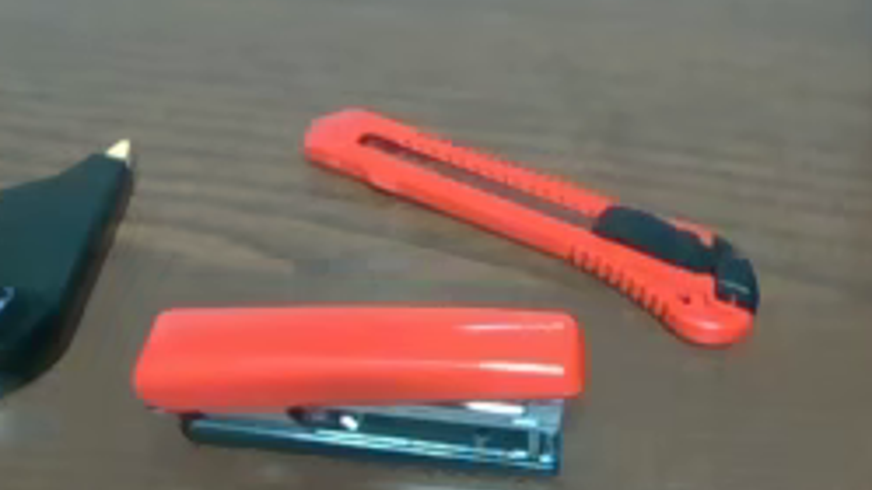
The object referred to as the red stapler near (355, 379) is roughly 100 mm long.
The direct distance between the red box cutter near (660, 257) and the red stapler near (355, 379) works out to 103 mm.
